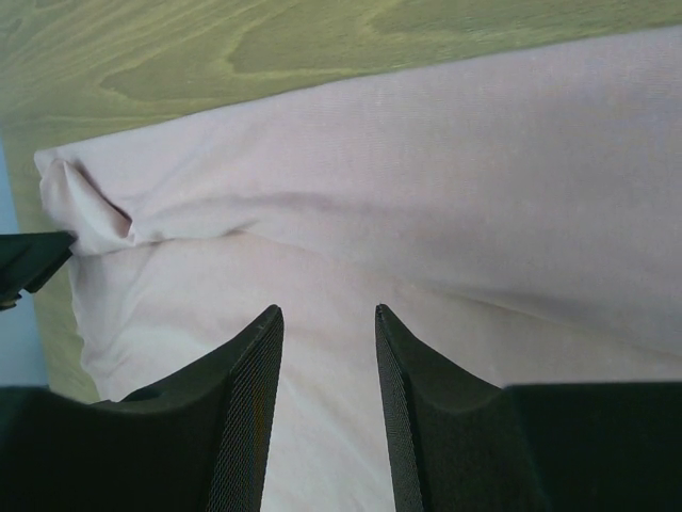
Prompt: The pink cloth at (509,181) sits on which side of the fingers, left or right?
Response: Confirmed: right.

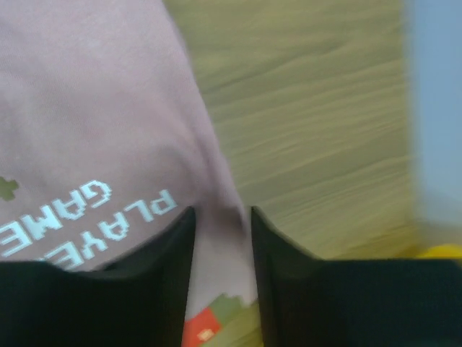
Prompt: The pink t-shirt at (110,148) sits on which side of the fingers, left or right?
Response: Confirmed: left.

